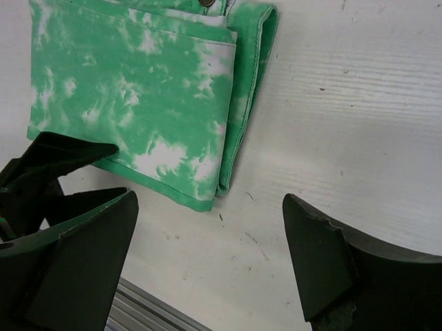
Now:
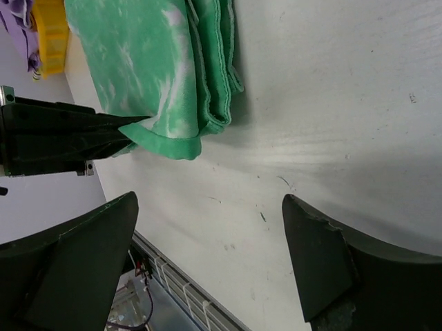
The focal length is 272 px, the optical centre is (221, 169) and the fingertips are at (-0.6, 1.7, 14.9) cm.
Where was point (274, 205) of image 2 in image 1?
[235, 211]
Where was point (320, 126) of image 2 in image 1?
[289, 170]
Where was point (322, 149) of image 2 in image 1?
[286, 183]
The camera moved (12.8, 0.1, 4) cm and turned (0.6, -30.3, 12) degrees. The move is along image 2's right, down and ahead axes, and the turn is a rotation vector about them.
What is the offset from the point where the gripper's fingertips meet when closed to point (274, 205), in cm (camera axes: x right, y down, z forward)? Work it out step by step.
In image 1: (235, 211)
Lens distortion: small
Corrected for the turn = (235, 211) rotated by (-0.6, 30.3, -12) degrees = (410, 201)
Parallax in x = 410 - 274 = 136 px
Pixels from centre = 410 - 221 = 189 px
Depth = (focal length * move right - pixels from centre * move ahead) / parallax = (272 * 12.8 - 189 * 4) / 136 = (3481.6 - 756) / 136 = 2725.6 / 136 = 20.0 cm
Right of the camera = (x - centre x) * depth / focal length = (274 - 221) * 20.0 / 272 = 3.9 cm
Down from the camera = (y - centre y) * depth / focal length = (205 - 169) * 20.0 / 272 = 2.6 cm
Offset = (right, down, depth) - fingertips = (3.9, 2.6, 20.0) - (-0.6, 1.7, 14.9) = (4.5, 0.9, 5.1) cm
If I closed now, would that point be between the fingertips? no
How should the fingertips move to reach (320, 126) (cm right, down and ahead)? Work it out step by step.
In image 1: (289, 170)
Lens distortion: small
Corrected for the turn = (289, 170) rotated by (-0.6, 30.3, -12) degrees = (484, 136)
Parallax in x = 484 - 320 = 164 px
Pixels from centre = 484 - 221 = 263 px
Depth = (focal length * move right - pixels from centre * move ahead) / parallax = (272 * 12.8 - 263 * 4) / 164 = (3481.6 - 1052) / 164 = 2429.6 / 164 = 14.8 cm
Right of the camera = (x - centre x) * depth / focal length = (320 - 221) * 14.8 / 272 = 5.4 cm
Down from the camera = (y - centre y) * depth / focal length = (126 - 169) * 14.8 / 272 = -2.3 cm
Offset = (right, down, depth) - fingertips = (5.4, -2.3, 14.8) - (-0.6, 1.7, 14.9) = (6.0, -4.0, -0.1) cm
If I closed now, would that point be between the fingertips? no
